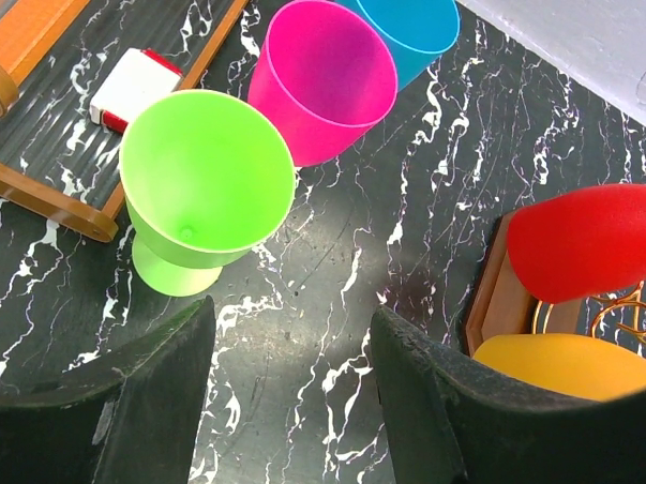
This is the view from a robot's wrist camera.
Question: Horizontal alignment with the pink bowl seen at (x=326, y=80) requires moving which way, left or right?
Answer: right

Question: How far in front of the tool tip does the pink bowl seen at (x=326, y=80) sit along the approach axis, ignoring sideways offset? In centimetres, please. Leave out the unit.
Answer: 20.0

